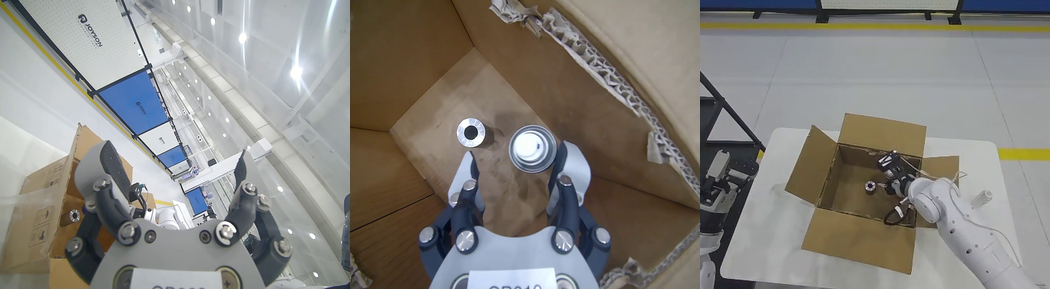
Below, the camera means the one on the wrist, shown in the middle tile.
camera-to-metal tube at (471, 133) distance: 17.9cm
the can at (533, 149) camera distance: 10.2cm
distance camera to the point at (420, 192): 19.9cm
